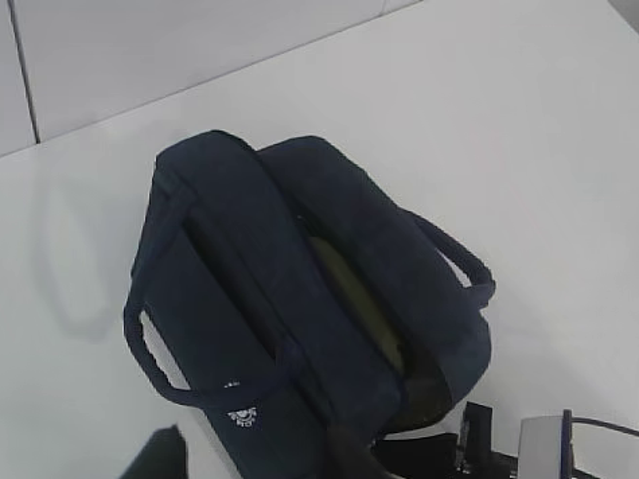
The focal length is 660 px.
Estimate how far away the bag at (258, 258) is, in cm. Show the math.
True size ≈ 23.6 cm
Endpoints: (162, 152), (410, 426)
Apparent size = √((410 - 162)² + (426 - 152)²) = 370 px
Depth = focal length × true size / apparent size = 660 × 23.6 / 370 = 42.1 cm
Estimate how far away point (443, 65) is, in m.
0.719
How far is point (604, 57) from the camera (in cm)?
76.2
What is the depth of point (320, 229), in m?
0.414
